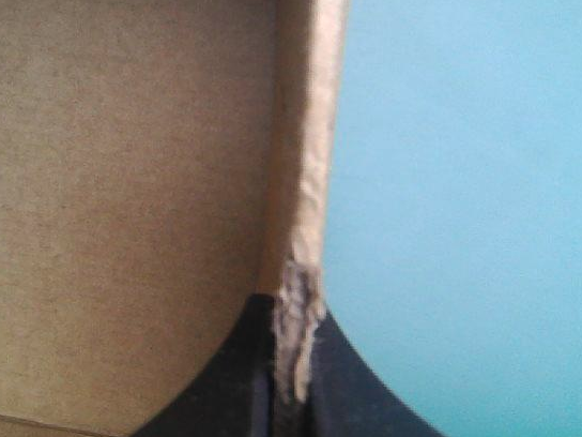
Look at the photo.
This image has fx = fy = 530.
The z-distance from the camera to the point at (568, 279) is 29.0cm.
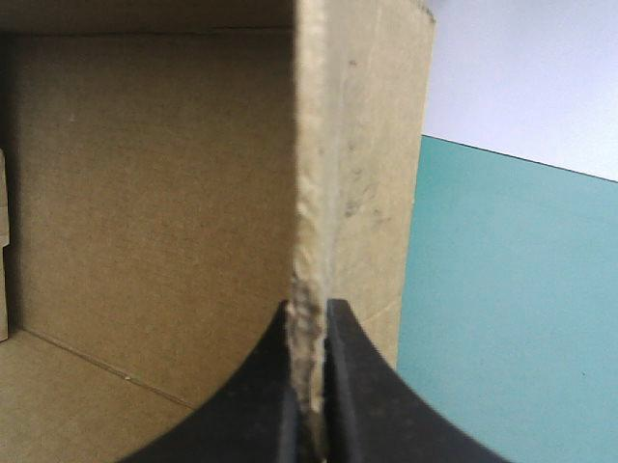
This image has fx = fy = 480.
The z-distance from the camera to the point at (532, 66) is 56.7cm.
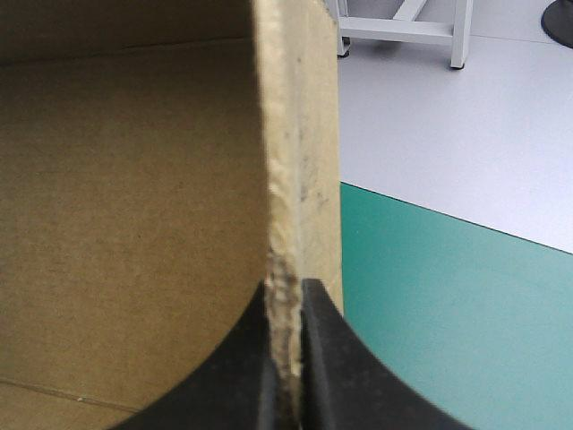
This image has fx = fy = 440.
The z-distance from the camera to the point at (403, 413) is 6.3cm.
